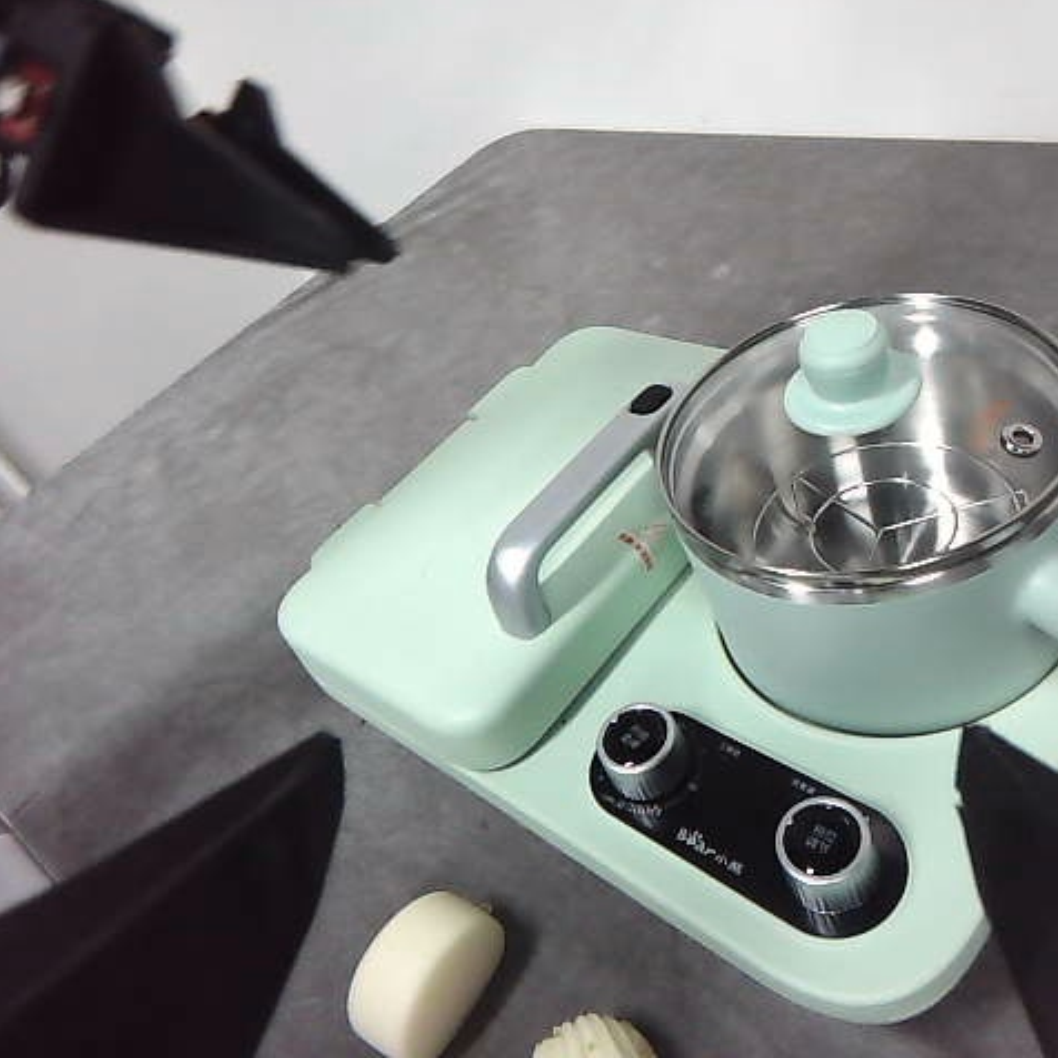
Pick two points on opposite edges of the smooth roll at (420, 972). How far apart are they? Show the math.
Physical span ≈ 4.9 cm
Opposite edges: (372, 942), (474, 1006)
Span in pixels = √((474 - 372)² + (1006 - 942)²) = 120 px
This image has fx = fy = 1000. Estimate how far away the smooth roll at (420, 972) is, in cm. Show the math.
Depth = focal length × physical span / span in pixels = 1000 × 4.9 / 120 = 40.8 cm
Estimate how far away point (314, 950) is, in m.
0.454
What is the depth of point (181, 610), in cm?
65.7
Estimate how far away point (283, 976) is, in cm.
10.8
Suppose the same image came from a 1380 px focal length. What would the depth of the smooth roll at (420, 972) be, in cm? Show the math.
Depth = focal length × physical span / span in pixels = 1380 × 4.9 / 120 = 56.4 cm
